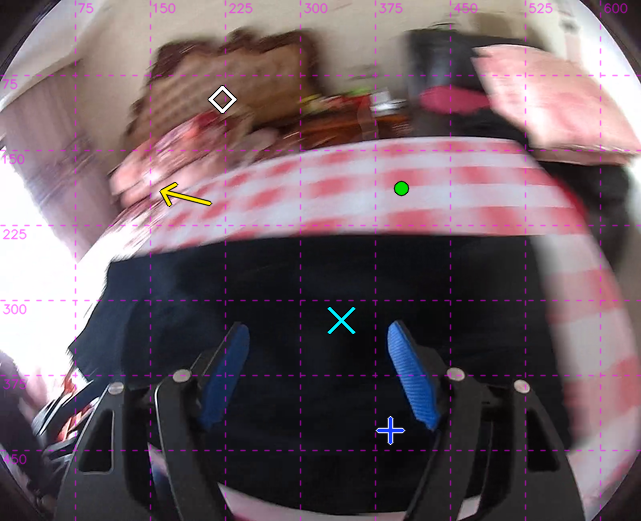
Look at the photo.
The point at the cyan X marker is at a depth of 20.7 centimetres.
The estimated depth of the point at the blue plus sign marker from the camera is 13.8 centimetres.
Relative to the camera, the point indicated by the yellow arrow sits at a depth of 132.8 centimetres.
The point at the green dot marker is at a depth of 32.5 centimetres.
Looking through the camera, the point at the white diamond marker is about 134.0 centimetres away.
